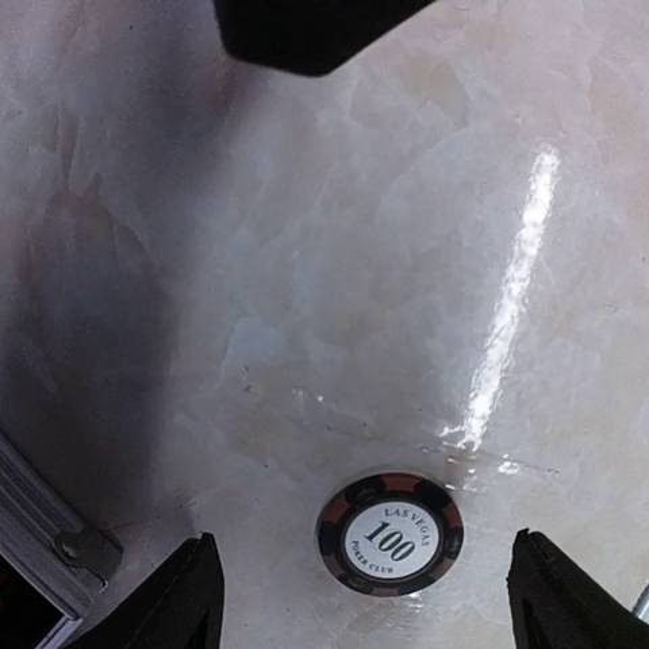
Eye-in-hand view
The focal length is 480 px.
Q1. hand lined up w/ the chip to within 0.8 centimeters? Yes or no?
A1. No.

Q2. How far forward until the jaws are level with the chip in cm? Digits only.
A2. 2.3

